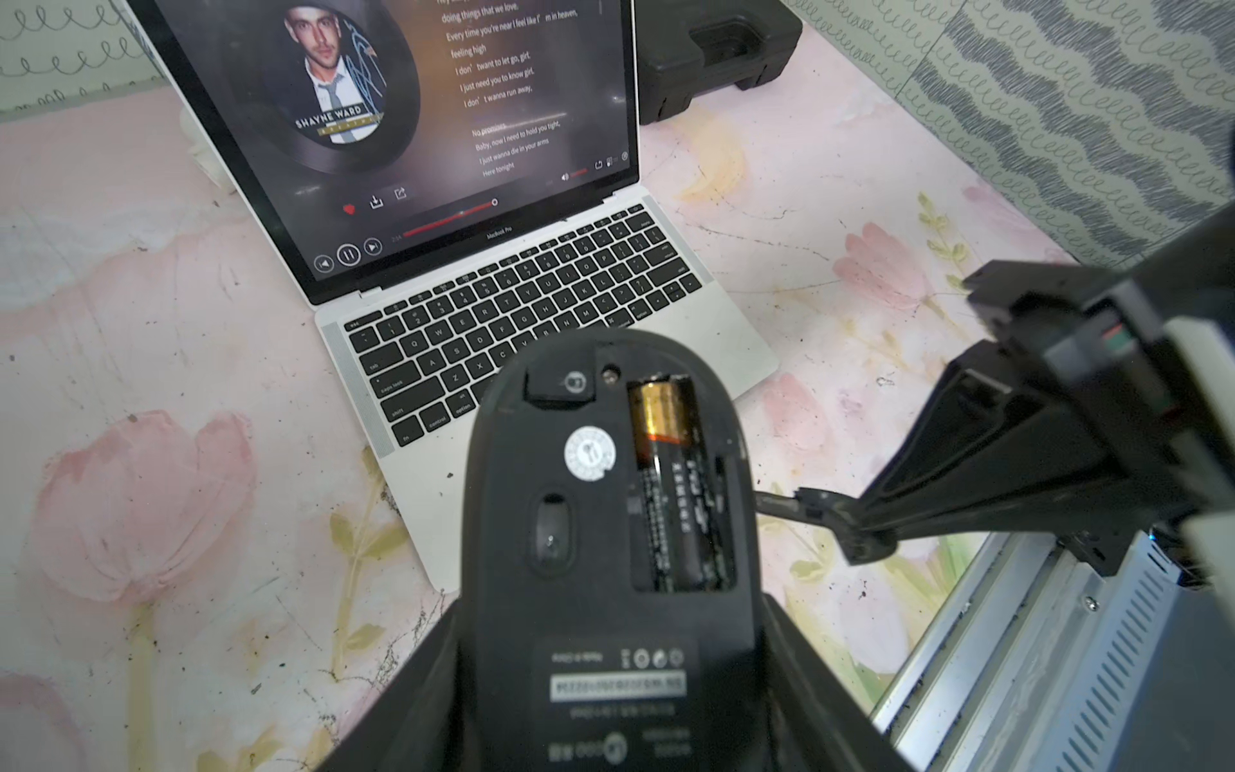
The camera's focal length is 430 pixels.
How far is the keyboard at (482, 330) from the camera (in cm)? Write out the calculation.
Physical span: about 27.3 cm
Edge pixels: (371, 386), (667, 238)
Span in the image = sqrt((667 - 371)^2 + (386 - 238)^2) = 331 px
Depth = focal length * physical span / span in the image = 430 * 27.3 / 331 = 35.5 cm
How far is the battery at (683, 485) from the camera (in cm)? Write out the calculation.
Physical span: about 1.3 cm
Edge pixels: (641, 491), (707, 482)
Span in the image = sqrt((707 - 641)^2 + (491 - 482)^2) = 67 px
Depth = focal length * physical span / span in the image = 430 * 1.3 / 67 = 8.3 cm
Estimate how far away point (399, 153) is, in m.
0.300
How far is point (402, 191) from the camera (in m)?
0.312
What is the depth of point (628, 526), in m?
0.081
